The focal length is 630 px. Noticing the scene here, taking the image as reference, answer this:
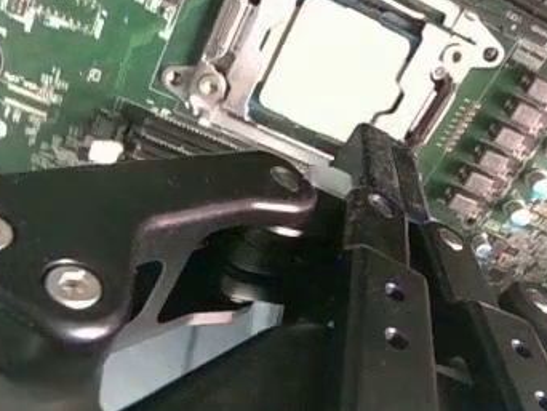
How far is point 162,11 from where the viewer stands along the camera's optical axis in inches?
8.39

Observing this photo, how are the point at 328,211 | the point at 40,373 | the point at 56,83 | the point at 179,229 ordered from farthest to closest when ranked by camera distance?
the point at 56,83, the point at 328,211, the point at 179,229, the point at 40,373

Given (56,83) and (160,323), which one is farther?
(56,83)

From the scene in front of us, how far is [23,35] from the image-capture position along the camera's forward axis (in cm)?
22.0

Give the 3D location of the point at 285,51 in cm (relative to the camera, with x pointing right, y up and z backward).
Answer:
(0.4, 5.1, -20.9)

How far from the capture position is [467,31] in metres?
0.21

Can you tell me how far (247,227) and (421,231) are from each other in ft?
0.13

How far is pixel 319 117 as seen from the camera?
222mm

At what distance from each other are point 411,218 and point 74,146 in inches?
6.07

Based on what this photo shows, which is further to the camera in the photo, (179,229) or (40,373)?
(179,229)

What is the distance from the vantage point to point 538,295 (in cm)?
11.5

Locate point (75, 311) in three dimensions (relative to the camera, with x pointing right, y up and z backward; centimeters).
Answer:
(-2.1, -1.1, -6.9)

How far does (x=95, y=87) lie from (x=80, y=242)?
0.534 ft

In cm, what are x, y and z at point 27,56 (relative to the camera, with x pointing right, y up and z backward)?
(-8.4, 5.1, -22.4)

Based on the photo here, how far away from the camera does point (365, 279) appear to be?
0.09 m

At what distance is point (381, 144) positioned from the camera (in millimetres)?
154

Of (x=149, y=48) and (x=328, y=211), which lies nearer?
(x=328, y=211)

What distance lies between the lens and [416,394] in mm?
73

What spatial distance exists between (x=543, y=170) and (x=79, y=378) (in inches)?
8.25

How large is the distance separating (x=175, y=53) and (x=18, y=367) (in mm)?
167

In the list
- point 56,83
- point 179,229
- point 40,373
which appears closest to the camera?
point 40,373

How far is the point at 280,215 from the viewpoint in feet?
0.34

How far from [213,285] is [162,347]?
112 mm
